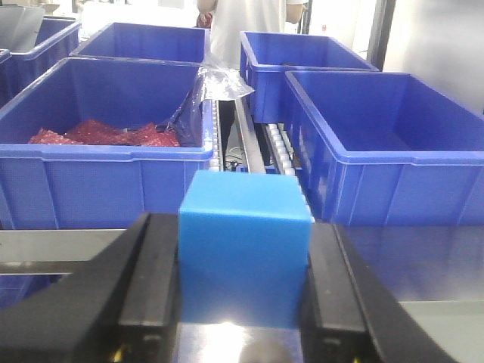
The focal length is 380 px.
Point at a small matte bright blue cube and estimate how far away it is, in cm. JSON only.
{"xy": [243, 249], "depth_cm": 9.4}
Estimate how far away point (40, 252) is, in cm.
62.4
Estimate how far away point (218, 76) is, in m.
0.837
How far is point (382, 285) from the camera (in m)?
0.090
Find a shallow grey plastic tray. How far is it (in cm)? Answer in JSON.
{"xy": [24, 29], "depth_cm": 120.2}
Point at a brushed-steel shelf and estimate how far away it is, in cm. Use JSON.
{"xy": [53, 246], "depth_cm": 61.8}
